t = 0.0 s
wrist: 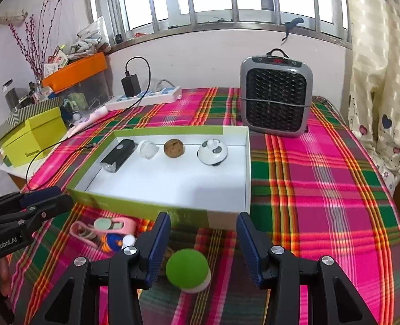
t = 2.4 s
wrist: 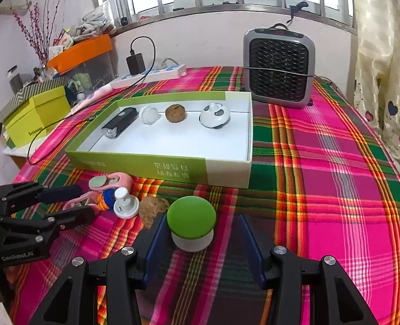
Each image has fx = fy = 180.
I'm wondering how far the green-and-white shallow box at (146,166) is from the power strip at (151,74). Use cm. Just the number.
39
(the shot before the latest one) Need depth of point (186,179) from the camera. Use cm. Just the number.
23
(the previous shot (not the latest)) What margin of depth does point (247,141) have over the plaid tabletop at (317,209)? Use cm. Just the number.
6
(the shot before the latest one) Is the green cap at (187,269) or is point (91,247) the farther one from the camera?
point (91,247)
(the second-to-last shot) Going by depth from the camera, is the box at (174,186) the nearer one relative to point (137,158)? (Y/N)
Y.
